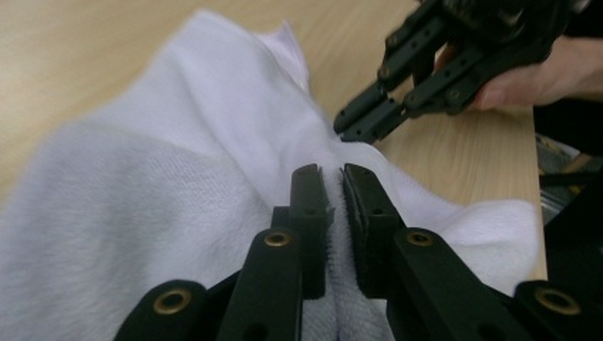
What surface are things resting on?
A light wood-look tabletop
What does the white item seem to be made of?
Soft woven fabric
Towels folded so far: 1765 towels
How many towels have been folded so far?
1765 towels
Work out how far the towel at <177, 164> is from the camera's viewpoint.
Approx. 162mm
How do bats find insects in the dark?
Many bats use echolocation, making calls and listening for the echoes.
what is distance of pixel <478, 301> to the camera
Approx. 52mm
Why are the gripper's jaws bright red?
The gripper's jaws aren't red; they are black.
